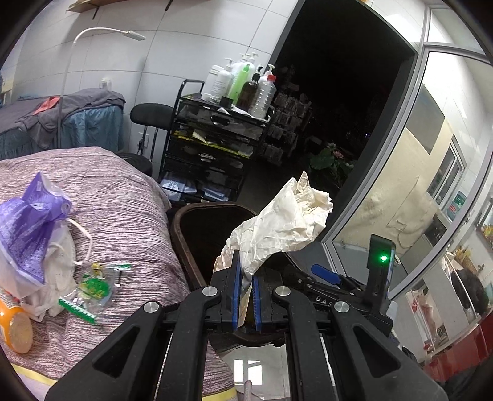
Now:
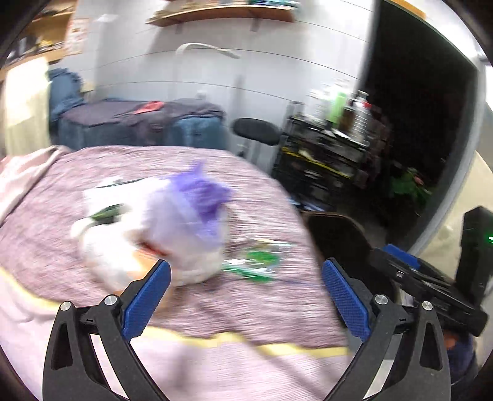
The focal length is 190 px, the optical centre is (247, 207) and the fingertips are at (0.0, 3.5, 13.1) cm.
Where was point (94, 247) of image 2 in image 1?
out of view
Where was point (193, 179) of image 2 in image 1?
[16, 205]
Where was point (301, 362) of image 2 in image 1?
out of view
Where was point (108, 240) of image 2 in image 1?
out of view
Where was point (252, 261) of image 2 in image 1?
[85, 292]
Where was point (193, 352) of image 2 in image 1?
out of view
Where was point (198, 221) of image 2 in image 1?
[12, 261]
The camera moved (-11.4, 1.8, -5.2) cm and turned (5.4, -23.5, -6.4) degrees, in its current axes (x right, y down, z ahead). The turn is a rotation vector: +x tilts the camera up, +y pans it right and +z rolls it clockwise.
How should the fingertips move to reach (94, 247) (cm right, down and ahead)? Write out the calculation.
In image 1: out of view, so can't triangulate
Depth ≈ 13.8 cm
Right of the camera ≈ -15.0 cm
Down from the camera ≈ 4.0 cm
From the fingertips = (right, down, depth) - fingertips = (-15.0, 4.0, 13.8) - (0.0, 3.5, 13.1) = (-15.0, 0.5, 0.7) cm
Is that point where the fingertips would close? no
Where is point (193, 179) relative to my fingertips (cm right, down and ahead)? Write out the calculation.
In image 1: (16, 205)
Lens distortion: too large to triangulate
Depth ≈ 20.3 cm
Right of the camera = (x - centre x) * depth / focal length = (193 - 247) * 20.3 / 190 = -5.8 cm
Down from the camera = (y - centre y) * depth / focal length = (179 - 207) * 20.3 / 190 = -3.0 cm
From the fingertips = (right, down, depth) - fingertips = (-5.8, -3.0, 20.3) - (0.0, 3.5, 13.1) = (-5.8, -6.5, 7.2) cm
Is that point where the fingertips would close? no
